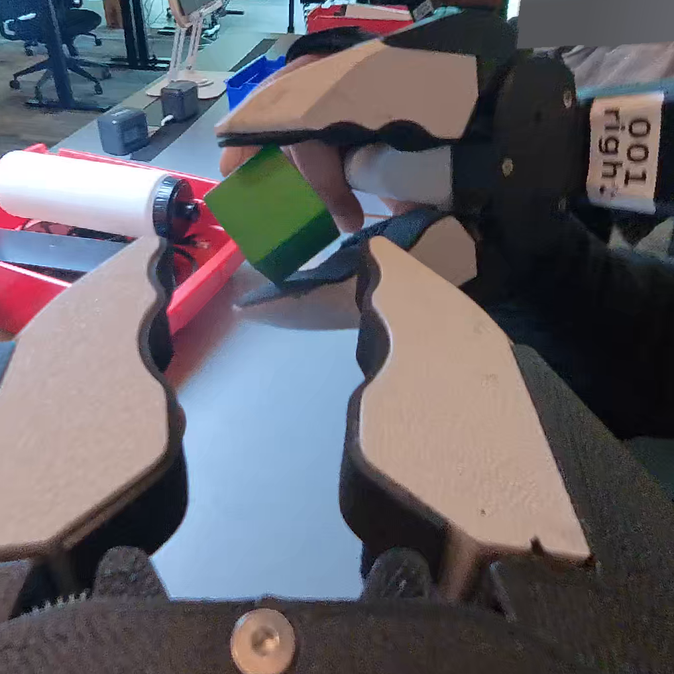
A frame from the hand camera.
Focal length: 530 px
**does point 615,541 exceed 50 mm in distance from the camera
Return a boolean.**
True

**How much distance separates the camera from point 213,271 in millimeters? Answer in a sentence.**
From the viewpoint of this photo, point 213,271 is 500 mm away.

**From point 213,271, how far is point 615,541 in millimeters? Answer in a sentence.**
The segment joining point 213,271 and point 615,541 has a length of 465 mm.

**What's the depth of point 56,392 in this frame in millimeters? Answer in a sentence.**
Point 56,392 sits 78 mm from the camera.

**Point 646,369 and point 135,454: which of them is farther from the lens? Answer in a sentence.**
Of point 646,369 and point 135,454, the one with the larger depth is point 646,369.

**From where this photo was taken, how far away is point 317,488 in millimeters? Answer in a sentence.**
The camera is separated from point 317,488 by 397 mm.

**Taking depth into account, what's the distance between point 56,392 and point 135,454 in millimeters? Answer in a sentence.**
Point 56,392 and point 135,454 are 19 mm apart.

